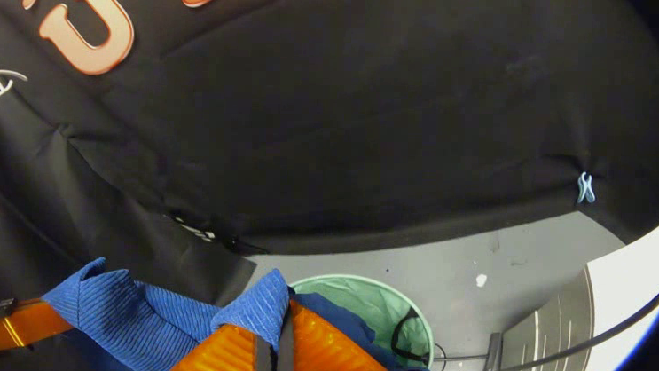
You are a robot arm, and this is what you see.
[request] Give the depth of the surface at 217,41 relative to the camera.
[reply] 49.9cm
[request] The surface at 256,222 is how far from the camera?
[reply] 103.8cm
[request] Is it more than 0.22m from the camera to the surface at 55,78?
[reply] yes
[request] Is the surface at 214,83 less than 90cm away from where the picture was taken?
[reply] yes
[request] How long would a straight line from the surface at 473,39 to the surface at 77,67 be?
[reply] 97.2cm
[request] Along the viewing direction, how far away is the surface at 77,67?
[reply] 45.4cm
